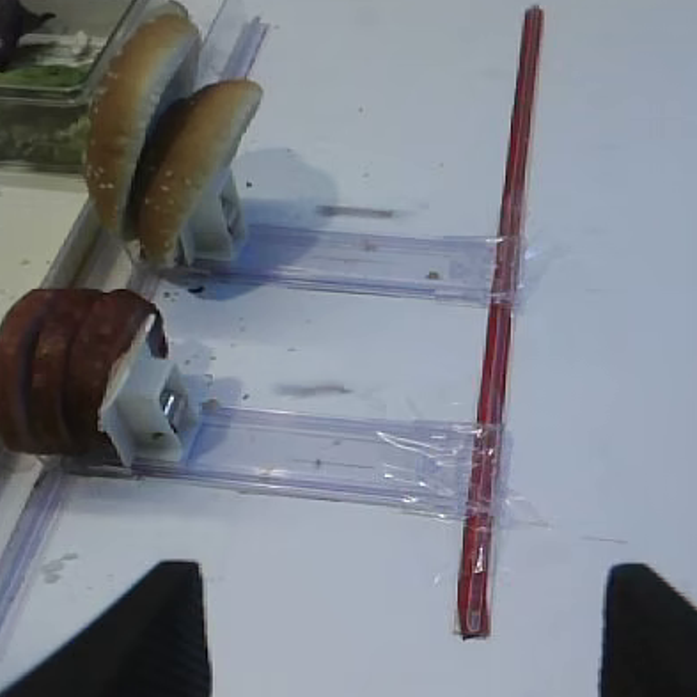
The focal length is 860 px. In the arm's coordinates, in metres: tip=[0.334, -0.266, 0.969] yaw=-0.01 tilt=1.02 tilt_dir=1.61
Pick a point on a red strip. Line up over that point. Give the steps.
Red strip: pixel (474, 586)
Spot straight below the gripper: below the image
Error right in the image: about 0.013 m
Error up in the image: about 0.082 m
Image right, in the arm's axes = (cos(yaw), sin(yaw)) = (cos(-0.01), sin(-0.01)) = (1.000, -0.010)
Image up, in the arm's axes = (-sin(yaw), cos(yaw)) = (0.010, 1.000)
Move = error right * image right + error up * image up = 0.013 * (1.000, -0.010) + 0.082 * (0.010, 1.000) = (0.014, 0.082) m
New position = tip + move = (0.334, -0.266) + (0.014, 0.082) = (0.348, -0.184) m
Distance to move = sqrt(0.014^2 + 0.082^2) = 0.083 m
Lined up before moving (within 0.02 m)? 0.083 >= 0.02, so no
